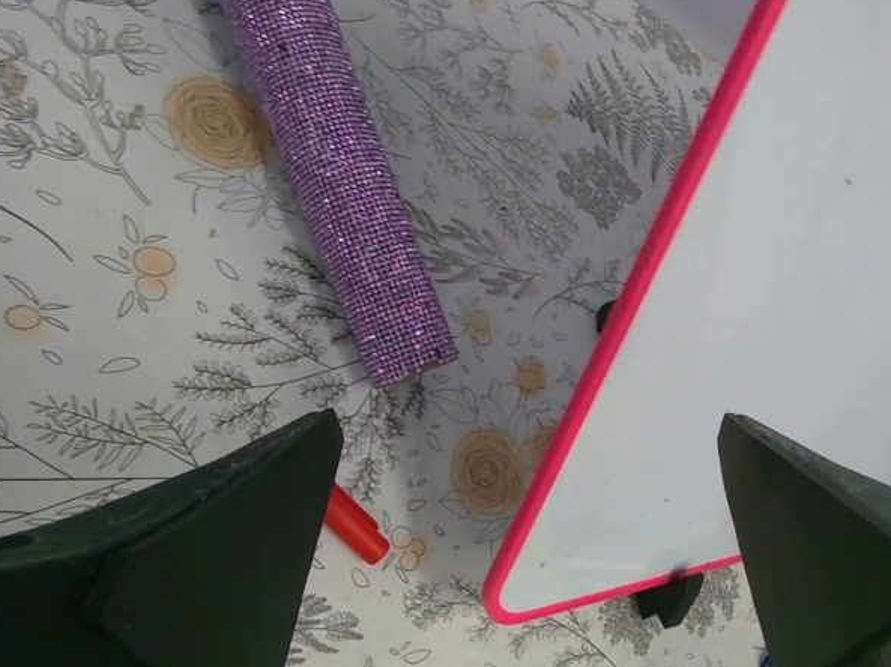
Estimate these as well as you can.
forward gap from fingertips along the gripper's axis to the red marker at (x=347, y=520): 21 mm.
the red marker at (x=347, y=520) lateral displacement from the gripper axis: 66 mm left.
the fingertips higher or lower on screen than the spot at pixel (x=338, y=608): Higher.
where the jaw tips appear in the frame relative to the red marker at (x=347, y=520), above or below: Above.
